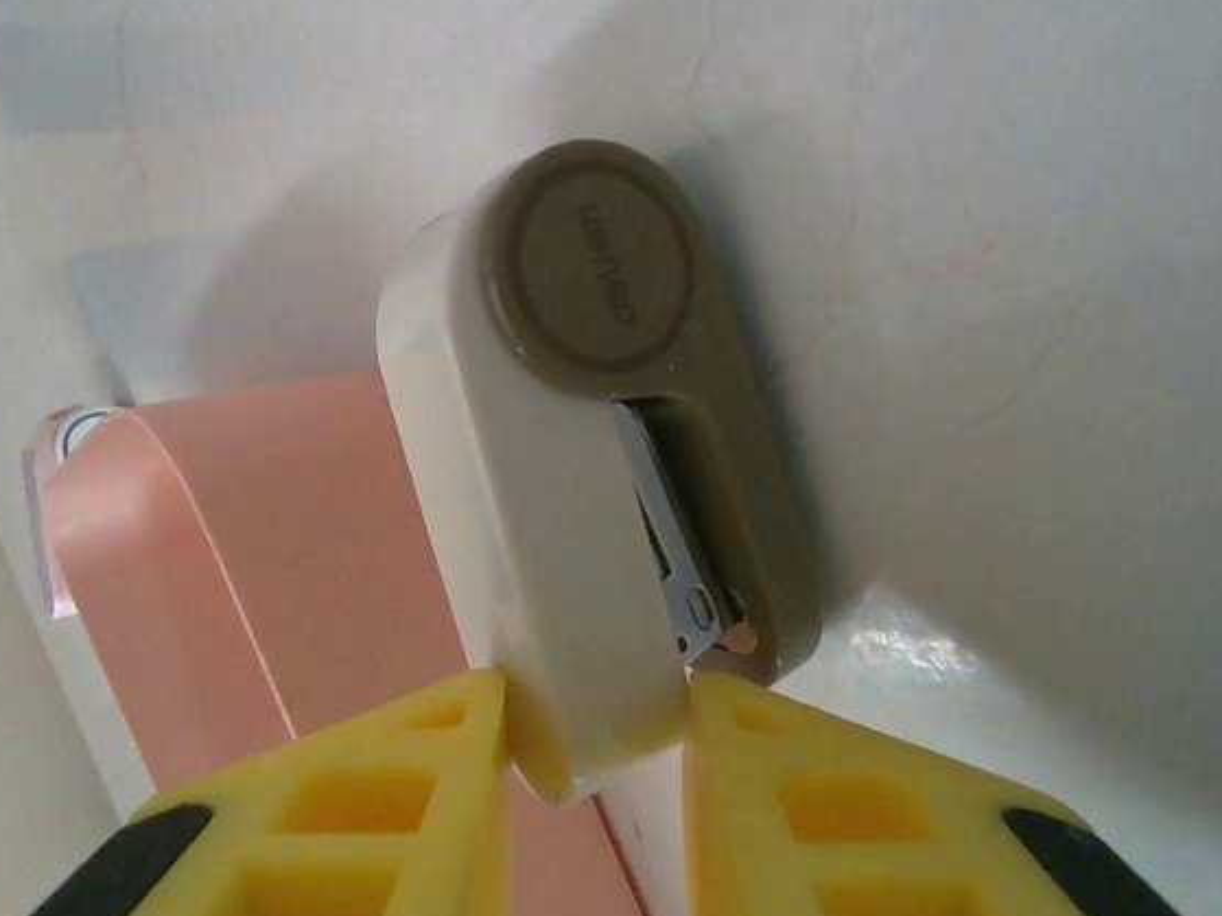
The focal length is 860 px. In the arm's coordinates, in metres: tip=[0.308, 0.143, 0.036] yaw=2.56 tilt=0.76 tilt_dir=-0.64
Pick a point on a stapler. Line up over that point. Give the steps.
Stapler: at (578, 451)
Spot straight below the gripper: (747, 602)
Error right in the picture ~ -0.003 m
Error up in the picture ~ 0.032 m
Picture right, in the arm's axes = (cos(yaw), sin(yaw)) = (cos(2.56), sin(2.56)) = (-0.836, 0.549)
Picture up, in the arm's axes = (-sin(yaw), cos(yaw)) = (-0.549, -0.836)
Move = error right * picture right + error up * picture up = -0.003 * (-0.836, 0.549) + 0.032 * (-0.549, -0.836) = (-0.015, -0.028) m
Goal = tip + move = (0.308, 0.143) + (-0.015, -0.028) = (0.293, 0.115) m
Distance to move = sqrt((-0.015)**2 + (-0.028)**2) = 0.032 m
Lined up already (within 0.02 m)? 0.032 >= 0.02, so no
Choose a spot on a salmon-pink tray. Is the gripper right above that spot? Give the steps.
Salmon-pink tray: at (294, 541)
Spot straight below the gripper: (747, 602)
Error right in the picture ~ -0.055 m
Error up in the picture ~ 0.001 m
Picture right, in the arm's axes = (cos(yaw), sin(yaw)) = (cos(2.56), sin(2.56)) = (-0.836, 0.549)
Picture up, in the arm's axes = (-sin(yaw), cos(yaw)) = (-0.549, -0.836)
Move = error right * picture right + error up * picture up = -0.055 * (-0.836, 0.549) + 0.001 * (-0.549, -0.836) = (0.045, -0.031) m
Goal = tip + move = (0.308, 0.143) + (0.045, -0.031) = (0.353, 0.112) m
Distance to move = sqrt(0.045**2 + (-0.031)**2) = 0.055 m
Lined up (within 0.02 m)? 0.055 >= 0.02, so no
